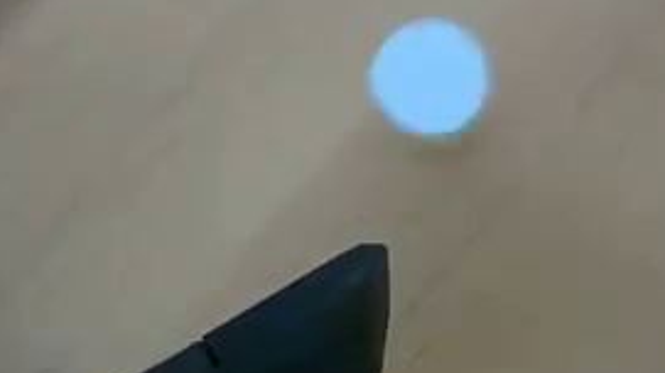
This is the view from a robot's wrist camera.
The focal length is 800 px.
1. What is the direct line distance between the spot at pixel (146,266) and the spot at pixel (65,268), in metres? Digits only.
0.023
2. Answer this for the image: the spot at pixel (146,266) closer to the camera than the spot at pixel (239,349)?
no
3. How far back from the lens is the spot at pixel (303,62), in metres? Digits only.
0.246
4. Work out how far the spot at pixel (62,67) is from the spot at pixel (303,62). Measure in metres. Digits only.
0.070
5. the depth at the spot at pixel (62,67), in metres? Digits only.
0.256
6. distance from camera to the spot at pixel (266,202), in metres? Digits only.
0.245
